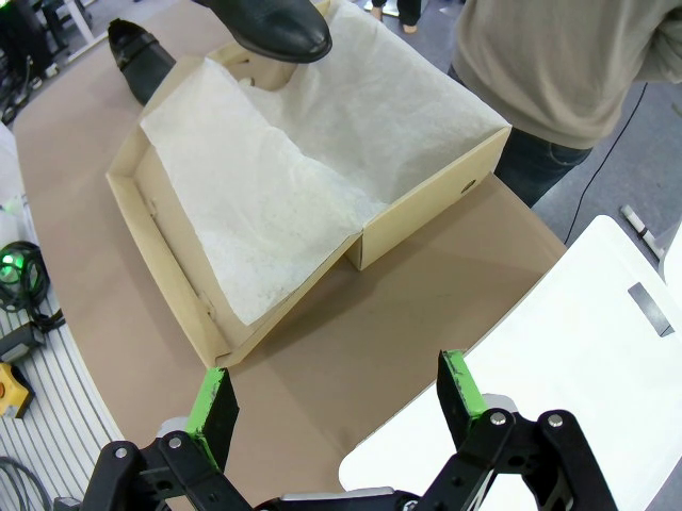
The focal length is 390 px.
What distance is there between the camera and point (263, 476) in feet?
1.217

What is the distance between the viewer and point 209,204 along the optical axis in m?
0.432

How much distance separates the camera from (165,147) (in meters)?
0.462

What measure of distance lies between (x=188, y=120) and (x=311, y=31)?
0.227 m

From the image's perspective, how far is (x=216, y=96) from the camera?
42.3 centimetres

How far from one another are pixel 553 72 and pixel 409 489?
0.600 meters

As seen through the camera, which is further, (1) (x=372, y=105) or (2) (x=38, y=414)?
(2) (x=38, y=414)

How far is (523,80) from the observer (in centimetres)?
52.4

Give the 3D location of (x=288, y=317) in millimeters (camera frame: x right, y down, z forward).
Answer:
(-61, 62, 436)

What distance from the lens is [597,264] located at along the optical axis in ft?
1.126

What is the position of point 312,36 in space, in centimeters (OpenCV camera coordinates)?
(-2.6, -20.3, 30.3)

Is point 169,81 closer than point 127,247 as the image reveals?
Yes

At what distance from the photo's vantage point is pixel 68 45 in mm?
2032

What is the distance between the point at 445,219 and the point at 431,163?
80 mm

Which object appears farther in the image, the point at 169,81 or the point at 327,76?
the point at 327,76

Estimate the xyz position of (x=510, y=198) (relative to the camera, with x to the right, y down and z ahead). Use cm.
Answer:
(23.1, -8.9, 48.6)

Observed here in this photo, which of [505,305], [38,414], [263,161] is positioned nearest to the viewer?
[263,161]

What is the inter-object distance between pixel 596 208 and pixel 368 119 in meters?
1.501

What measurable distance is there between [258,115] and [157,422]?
37.1 cm

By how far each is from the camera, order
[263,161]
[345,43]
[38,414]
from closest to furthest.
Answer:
1. [263,161]
2. [345,43]
3. [38,414]

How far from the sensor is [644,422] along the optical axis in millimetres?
330

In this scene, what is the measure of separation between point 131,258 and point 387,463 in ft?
1.346

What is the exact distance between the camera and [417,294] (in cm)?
44.2
